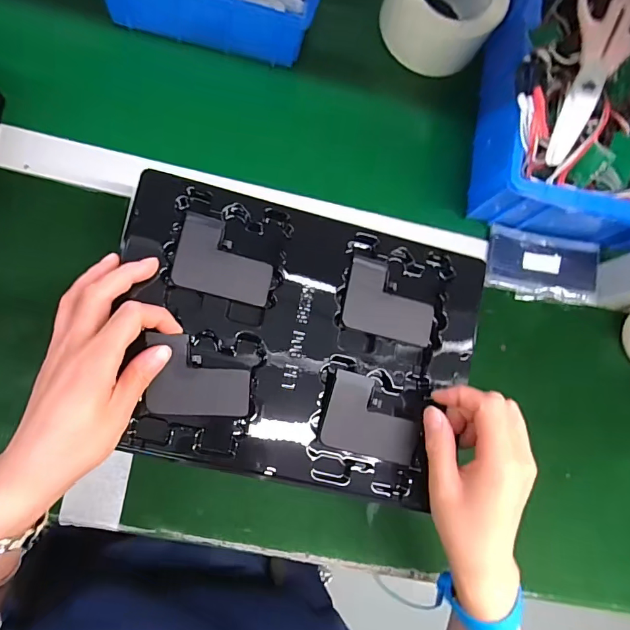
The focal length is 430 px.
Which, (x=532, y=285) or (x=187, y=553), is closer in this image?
(x=187, y=553)

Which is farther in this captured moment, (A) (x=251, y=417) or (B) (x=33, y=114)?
(B) (x=33, y=114)

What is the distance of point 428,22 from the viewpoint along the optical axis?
0.472 meters

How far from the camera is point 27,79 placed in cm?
44.4

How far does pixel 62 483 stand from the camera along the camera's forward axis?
245 millimetres

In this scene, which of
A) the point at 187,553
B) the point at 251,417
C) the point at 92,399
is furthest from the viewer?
the point at 187,553

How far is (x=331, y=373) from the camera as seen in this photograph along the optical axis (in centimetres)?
33.5

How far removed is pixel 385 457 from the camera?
1.110ft

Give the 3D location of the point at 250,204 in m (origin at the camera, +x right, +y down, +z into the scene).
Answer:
(-0.053, -0.085, 0.347)

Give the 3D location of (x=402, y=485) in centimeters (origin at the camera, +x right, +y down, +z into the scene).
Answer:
(6.7, 13.5, 33.6)

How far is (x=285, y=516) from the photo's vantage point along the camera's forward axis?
1.211ft

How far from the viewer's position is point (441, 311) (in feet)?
1.231

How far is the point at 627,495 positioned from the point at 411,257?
33.6 cm

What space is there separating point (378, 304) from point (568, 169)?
0.221 metres

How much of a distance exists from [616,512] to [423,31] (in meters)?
0.516

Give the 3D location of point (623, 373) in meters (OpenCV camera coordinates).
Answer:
(0.306, 0.063, 0.467)

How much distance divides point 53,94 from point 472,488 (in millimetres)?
553

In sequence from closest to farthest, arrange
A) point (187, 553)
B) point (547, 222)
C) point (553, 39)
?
point (187, 553) < point (553, 39) < point (547, 222)

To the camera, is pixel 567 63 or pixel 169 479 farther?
pixel 567 63

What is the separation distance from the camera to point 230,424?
314 mm

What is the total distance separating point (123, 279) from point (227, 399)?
0.114m

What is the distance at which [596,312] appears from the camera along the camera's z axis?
0.474 m

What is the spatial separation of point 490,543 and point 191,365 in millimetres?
240
